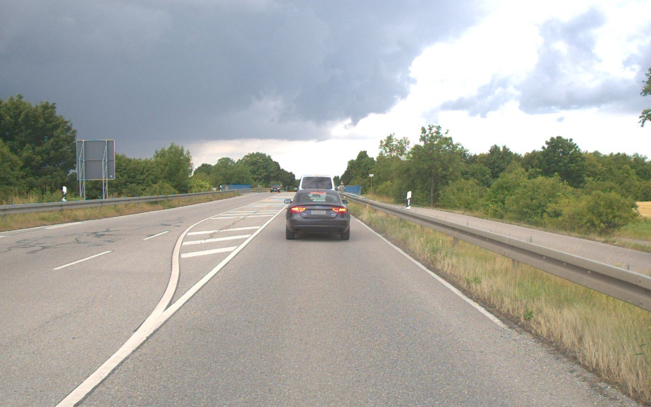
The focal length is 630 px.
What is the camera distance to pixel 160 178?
2297 inches

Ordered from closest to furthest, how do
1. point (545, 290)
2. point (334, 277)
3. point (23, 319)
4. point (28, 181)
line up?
point (23, 319) < point (545, 290) < point (334, 277) < point (28, 181)

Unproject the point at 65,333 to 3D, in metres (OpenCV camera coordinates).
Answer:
(-2.65, 1.26, 6.40)

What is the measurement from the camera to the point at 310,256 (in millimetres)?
13395

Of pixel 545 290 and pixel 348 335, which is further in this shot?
pixel 545 290

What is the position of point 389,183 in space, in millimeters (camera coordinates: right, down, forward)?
(6757, -1992, 66392)

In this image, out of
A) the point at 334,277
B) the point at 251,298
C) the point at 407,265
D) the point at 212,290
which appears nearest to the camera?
the point at 251,298

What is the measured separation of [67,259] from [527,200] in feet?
69.0

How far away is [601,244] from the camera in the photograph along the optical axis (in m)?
17.6

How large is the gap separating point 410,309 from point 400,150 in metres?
56.9

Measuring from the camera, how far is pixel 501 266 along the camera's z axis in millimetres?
9781

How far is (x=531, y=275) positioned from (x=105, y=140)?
28624 mm

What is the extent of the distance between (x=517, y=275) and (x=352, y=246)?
274 inches

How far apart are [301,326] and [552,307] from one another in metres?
2.83

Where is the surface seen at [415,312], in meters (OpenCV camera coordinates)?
(1.11, 1.27, 7.73)

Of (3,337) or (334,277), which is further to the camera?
(334,277)

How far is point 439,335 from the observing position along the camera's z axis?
6492 millimetres

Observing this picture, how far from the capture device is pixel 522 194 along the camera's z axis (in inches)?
1140

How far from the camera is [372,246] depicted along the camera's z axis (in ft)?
51.9

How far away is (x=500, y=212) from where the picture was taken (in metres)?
32.0

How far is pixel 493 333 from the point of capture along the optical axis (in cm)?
667

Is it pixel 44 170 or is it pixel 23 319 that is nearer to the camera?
pixel 23 319

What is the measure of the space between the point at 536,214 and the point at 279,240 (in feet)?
49.4
